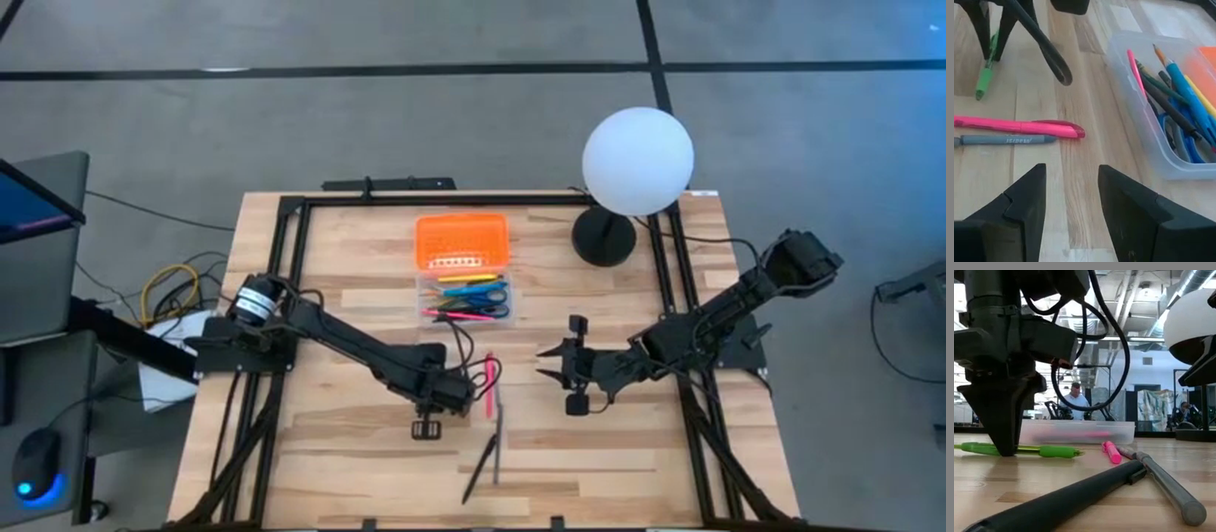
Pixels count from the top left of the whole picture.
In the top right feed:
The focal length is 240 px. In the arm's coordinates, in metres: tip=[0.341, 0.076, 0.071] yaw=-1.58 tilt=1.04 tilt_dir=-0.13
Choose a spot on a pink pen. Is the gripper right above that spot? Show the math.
Pink pen: pixel (1011, 125)
Where the gripper would land: (1039, 229)
Offset right in the image ~ -0.032 m
Offset up in the image ~ 0.090 m
Image right, in the arm's axes = (cos(yaw), sin(yaw)) = (cos(-1.58), sin(-1.58)) = (-0.009, -1.000)
Image up, in the arm's axes = (-sin(yaw), cos(yaw)) = (1.000, -0.009)
Move = offset right * image right + offset up * image up = -0.032 * (-0.009, -1.000) + 0.090 * (1.000, -0.009) = (0.090, 0.031) m
New position = tip + move = (0.341, 0.076) + (0.090, 0.031) = (0.431, 0.107) m
Distance to move = sqrt(0.090**2 + 0.031**2) = 0.095 m
Lined up (within 0.02 m)? 0.095 >= 0.02, so no
